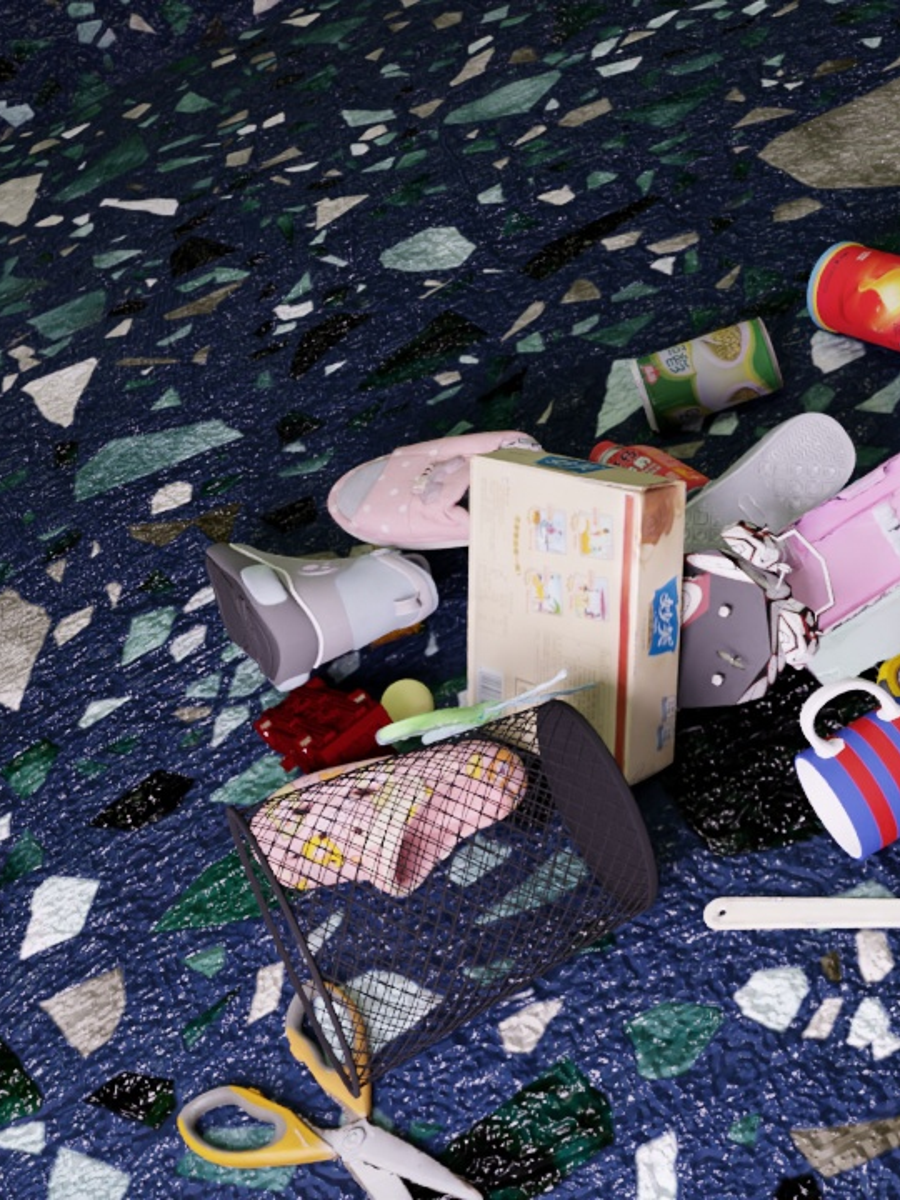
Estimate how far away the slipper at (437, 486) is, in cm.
122.1
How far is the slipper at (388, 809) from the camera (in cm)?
104.0
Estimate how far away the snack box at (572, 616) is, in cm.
105.9
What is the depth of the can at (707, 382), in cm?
134.6
